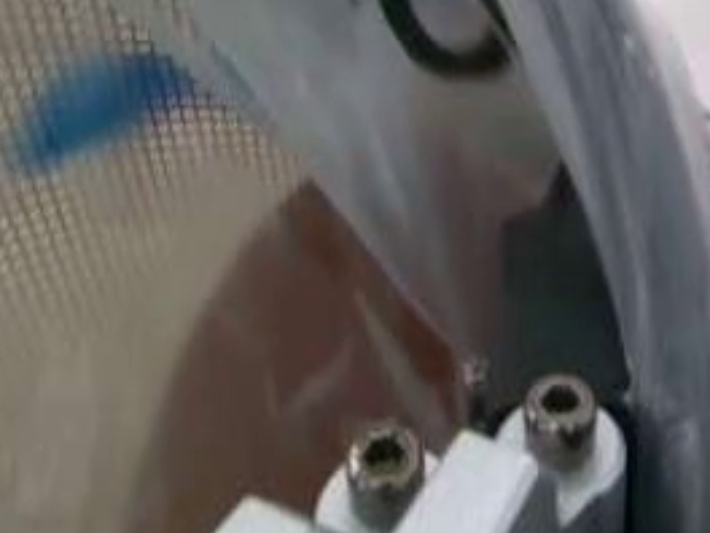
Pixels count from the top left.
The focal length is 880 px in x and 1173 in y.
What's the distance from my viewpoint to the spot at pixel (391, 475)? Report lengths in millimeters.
Somewhere near 88 millimeters.

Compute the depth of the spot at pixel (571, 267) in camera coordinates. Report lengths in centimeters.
The camera is 10.9 centimeters from the spot at pixel (571, 267).

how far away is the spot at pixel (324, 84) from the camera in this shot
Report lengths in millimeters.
Maybe 158 millimeters.

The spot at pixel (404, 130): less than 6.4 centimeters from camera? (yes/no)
no

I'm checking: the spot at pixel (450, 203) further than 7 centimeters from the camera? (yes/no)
yes

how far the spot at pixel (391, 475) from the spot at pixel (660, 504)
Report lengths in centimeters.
Roughly 2.9 centimeters.

